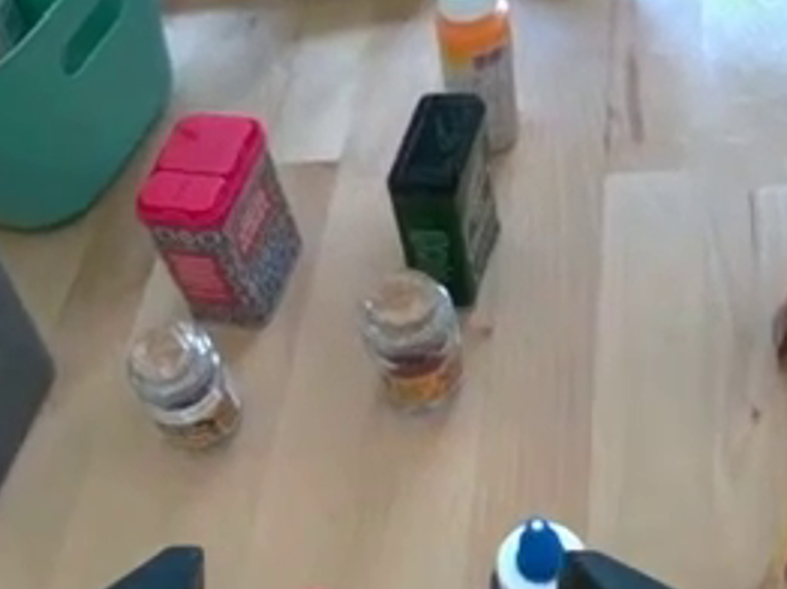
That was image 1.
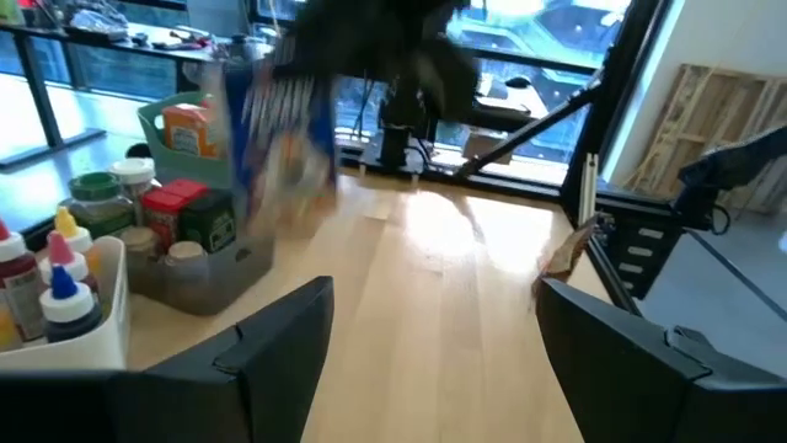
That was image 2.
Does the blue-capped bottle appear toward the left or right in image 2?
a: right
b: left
b
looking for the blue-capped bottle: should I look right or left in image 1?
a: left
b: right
b
